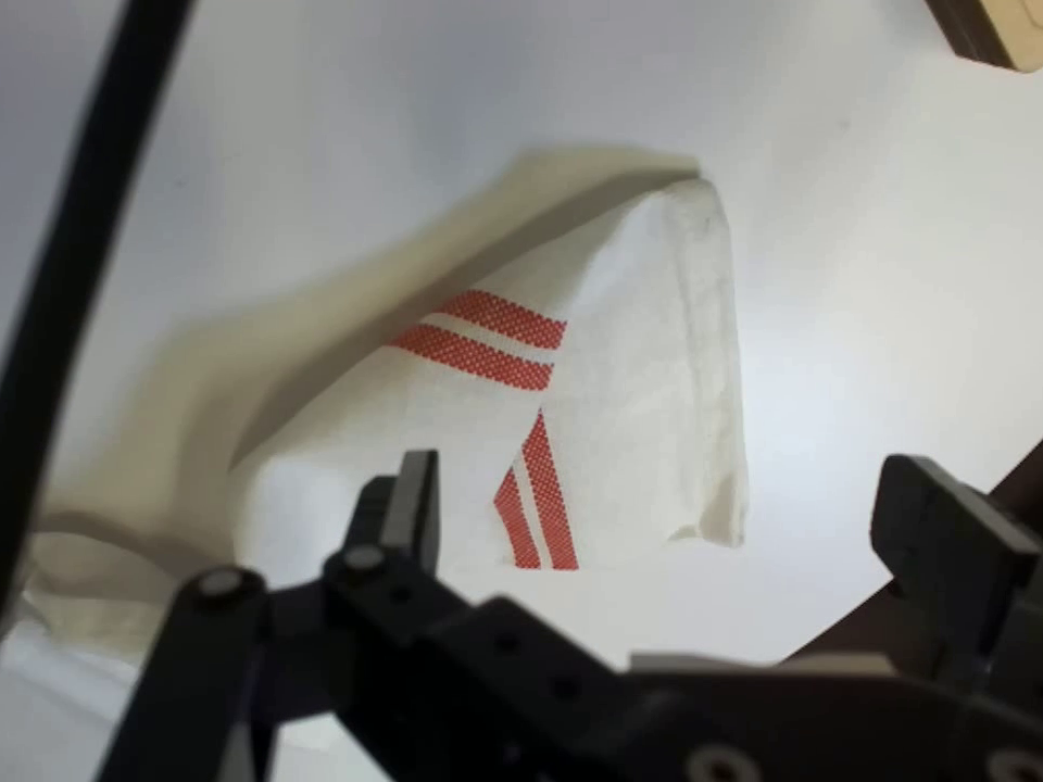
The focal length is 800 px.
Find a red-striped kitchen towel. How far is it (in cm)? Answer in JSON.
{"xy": [563, 378], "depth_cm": 27.0}
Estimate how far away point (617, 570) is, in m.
0.33
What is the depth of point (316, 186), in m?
0.23
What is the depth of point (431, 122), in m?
0.23
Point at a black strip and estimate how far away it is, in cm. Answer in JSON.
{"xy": [124, 112], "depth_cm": 22.0}
